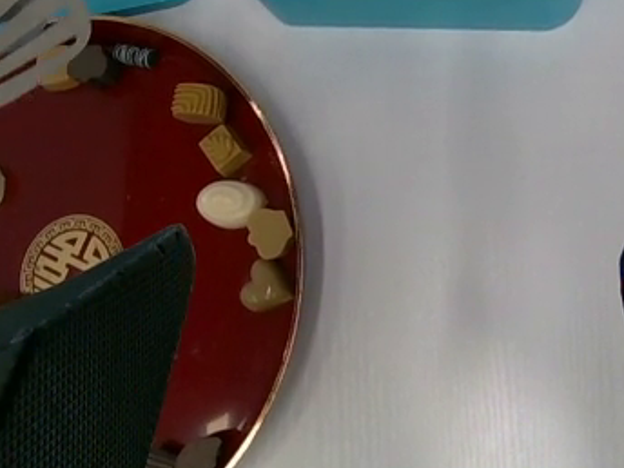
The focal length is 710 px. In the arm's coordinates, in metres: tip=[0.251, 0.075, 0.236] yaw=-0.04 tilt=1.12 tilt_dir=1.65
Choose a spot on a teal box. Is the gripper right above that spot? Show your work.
Teal box: pixel (380, 2)
Spot straight below the gripper: (511, 295)
Gap right in the image ≈ -0.060 m
Gap up in the image ≈ 0.148 m
Image right, in the arm's axes = (cos(yaw), sin(yaw)) = (cos(-0.04), sin(-0.04)) = (0.999, -0.040)
Image up, in the arm's axes = (-sin(yaw), cos(yaw)) = (0.040, 0.999)
Move = gap right × image right + gap up × image up = -0.060 × (0.999, -0.040) + 0.148 × (0.040, 0.999) = (-0.054, 0.150) m
New position = tip + move = (0.251, 0.075) + (-0.054, 0.150) = (0.197, 0.225) m
Distance to move = √((-0.054)² + 0.150²) = 0.159 m
Lined up (within 0.02 m)? 0.159 ≥ 0.02, so no
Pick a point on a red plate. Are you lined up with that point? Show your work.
Red plate: pixel (100, 153)
Spot straight below the gripper: (511, 295)
Gap right in the image ≈ -0.242 m
Gap up in the image ≈ 0.084 m
Image right, in the arm's axes = (cos(yaw), sin(yaw)) = (cos(-0.04), sin(-0.04)) = (0.999, -0.040)
Image up, in the arm's axes = (-sin(yaw), cos(yaw)) = (0.040, 0.999)
Move = gap right × image right + gap up × image up = -0.242 × (0.999, -0.040) + 0.084 × (0.040, 0.999) = (-0.238, 0.094) m
New position = tip + move = (0.251, 0.075) + (-0.238, 0.094) = (0.013, 0.169) m
Distance to move = √((-0.238)² + 0.094²) = 0.256 m
Lined up (within 0.02 m)? 0.256 ≥ 0.02, so no
